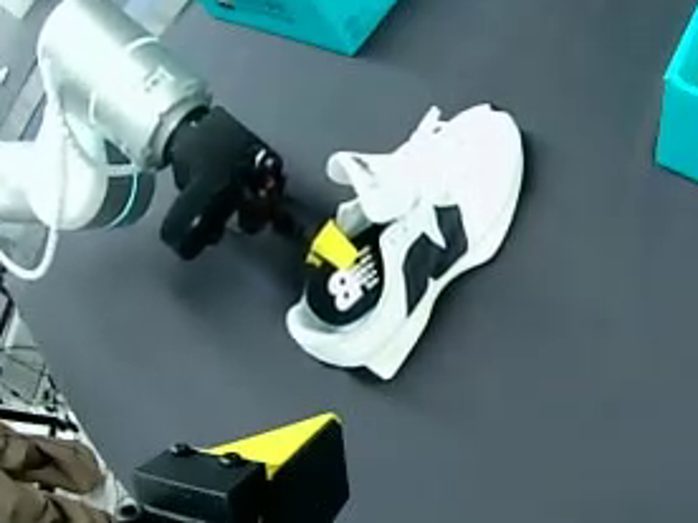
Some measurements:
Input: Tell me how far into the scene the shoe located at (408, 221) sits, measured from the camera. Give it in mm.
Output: Approximately 447 millimeters
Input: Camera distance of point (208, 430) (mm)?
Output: Approximately 607 millimeters
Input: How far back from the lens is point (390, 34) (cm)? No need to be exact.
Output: Approximately 65 centimeters
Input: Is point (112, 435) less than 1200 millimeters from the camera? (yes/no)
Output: Yes
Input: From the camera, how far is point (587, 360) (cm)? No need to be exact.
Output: Approximately 43 centimeters
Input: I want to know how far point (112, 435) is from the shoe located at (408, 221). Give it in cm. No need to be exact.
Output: Approximately 55 centimeters
